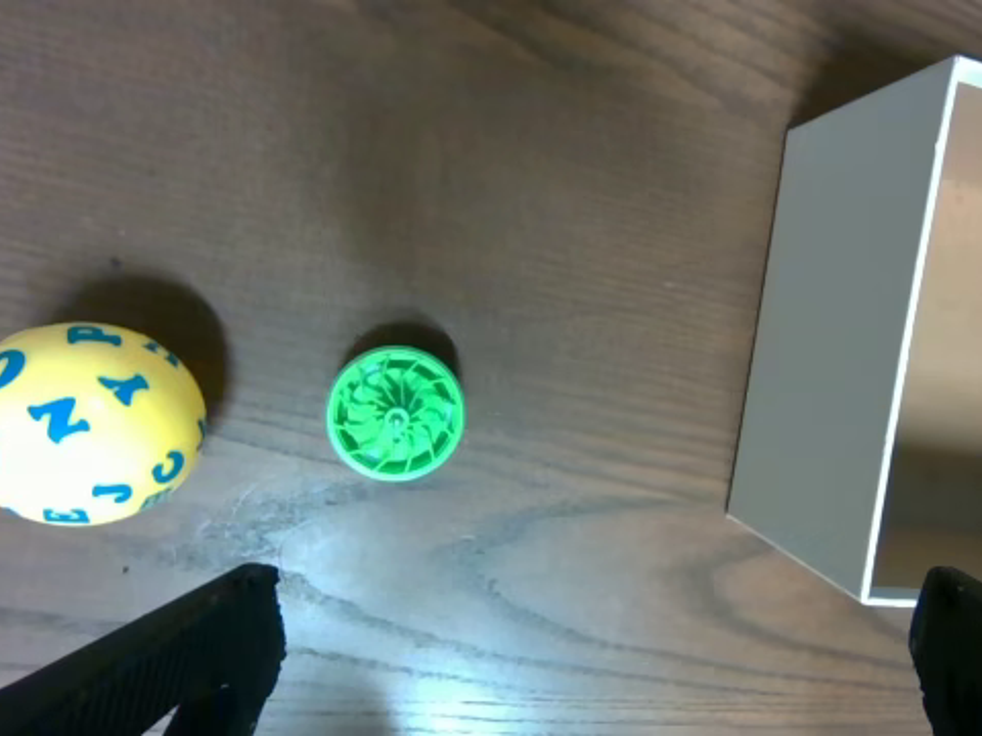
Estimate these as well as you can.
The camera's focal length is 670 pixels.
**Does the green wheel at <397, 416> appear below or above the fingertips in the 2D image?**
above

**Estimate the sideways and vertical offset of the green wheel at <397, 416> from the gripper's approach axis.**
left by 7.1 cm, down by 5.4 cm

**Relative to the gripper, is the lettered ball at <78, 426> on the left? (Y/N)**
Y

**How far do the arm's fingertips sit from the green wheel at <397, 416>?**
approximately 17.2 cm

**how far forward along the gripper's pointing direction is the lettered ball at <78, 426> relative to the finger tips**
approximately 9.2 cm

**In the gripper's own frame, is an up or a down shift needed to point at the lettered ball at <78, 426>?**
down

